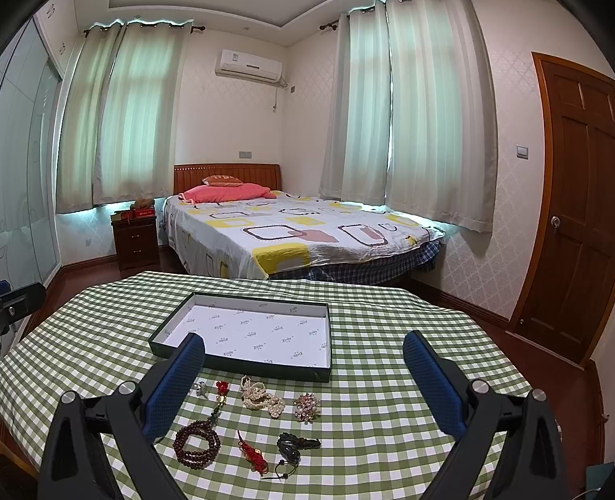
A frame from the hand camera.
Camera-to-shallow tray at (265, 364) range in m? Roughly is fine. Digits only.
0.3

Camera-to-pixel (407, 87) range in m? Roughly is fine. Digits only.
1.5

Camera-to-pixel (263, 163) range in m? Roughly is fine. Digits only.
3.0

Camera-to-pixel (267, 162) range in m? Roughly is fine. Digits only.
3.0

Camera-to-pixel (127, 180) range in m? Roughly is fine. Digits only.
1.9

